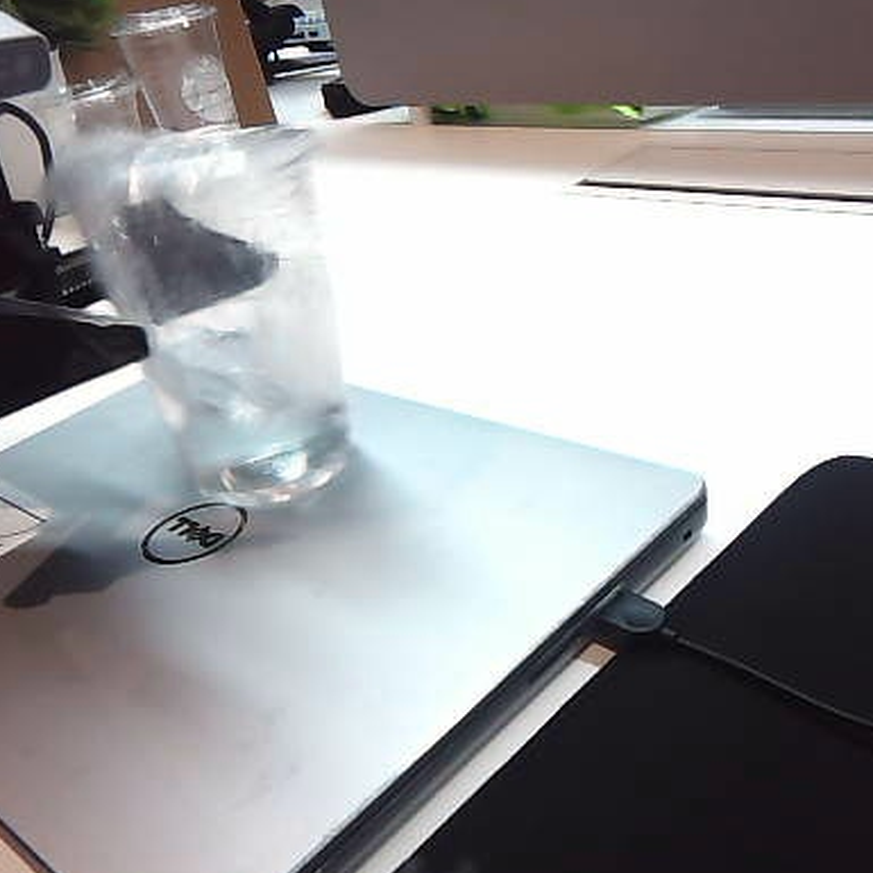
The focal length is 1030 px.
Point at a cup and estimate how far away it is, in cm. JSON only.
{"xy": [171, 44], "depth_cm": 89.6}
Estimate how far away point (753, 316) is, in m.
0.52
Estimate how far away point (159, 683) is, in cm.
32.0
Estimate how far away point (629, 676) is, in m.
0.30
